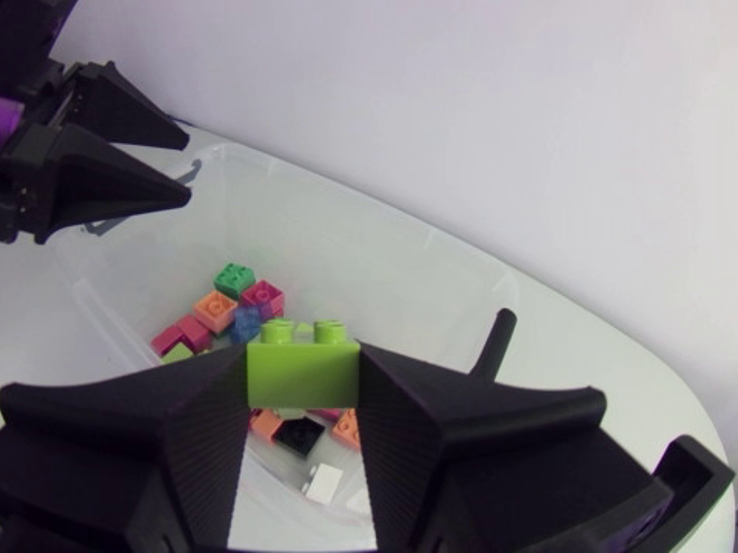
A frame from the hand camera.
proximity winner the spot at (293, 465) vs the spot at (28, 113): The spot at (28, 113).
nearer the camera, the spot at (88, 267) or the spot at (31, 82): The spot at (31, 82).
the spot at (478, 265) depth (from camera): 48.4 centimeters.
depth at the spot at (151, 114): 17.2 centimeters.
